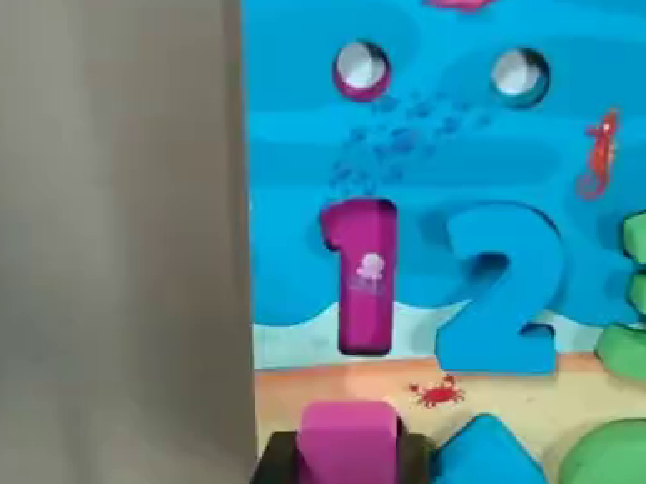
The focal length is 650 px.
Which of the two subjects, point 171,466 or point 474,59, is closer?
point 474,59

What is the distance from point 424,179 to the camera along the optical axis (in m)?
0.14

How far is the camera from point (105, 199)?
15.6 centimetres

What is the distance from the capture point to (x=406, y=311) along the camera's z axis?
0.15m

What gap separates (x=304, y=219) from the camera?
0.475ft

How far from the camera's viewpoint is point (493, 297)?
14.0 centimetres

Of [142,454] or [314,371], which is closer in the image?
[314,371]

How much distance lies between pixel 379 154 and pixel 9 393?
0.381 feet

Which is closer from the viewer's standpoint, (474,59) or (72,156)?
(474,59)

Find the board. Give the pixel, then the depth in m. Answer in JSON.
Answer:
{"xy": [585, 284], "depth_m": 0.141}

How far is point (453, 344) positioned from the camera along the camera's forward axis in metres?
0.14

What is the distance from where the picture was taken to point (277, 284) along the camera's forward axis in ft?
0.49

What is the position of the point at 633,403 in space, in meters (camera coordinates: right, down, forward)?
(0.075, 0.039, 0.148)

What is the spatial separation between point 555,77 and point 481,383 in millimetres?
72

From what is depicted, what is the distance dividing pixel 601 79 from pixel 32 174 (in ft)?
0.42

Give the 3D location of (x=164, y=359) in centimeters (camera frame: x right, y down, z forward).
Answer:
(-4.0, 3.0, 16.8)

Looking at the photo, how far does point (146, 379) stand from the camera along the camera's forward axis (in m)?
0.17

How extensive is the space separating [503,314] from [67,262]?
0.342ft
